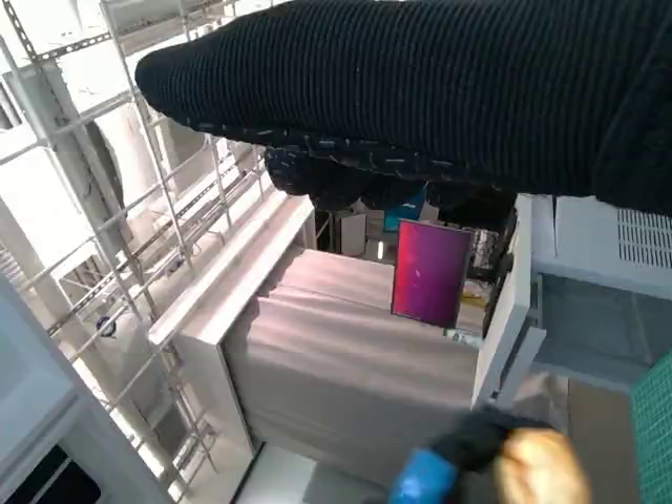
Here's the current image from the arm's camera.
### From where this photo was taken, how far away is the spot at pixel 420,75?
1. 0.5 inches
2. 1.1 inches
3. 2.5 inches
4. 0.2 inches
3

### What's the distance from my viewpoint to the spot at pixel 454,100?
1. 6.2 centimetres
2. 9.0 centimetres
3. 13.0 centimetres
1

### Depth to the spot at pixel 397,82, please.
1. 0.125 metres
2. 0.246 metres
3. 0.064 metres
3

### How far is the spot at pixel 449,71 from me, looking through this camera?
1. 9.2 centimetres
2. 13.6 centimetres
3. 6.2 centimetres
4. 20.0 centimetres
3

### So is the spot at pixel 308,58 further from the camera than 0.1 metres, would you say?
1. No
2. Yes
1

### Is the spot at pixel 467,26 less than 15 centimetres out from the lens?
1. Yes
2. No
1

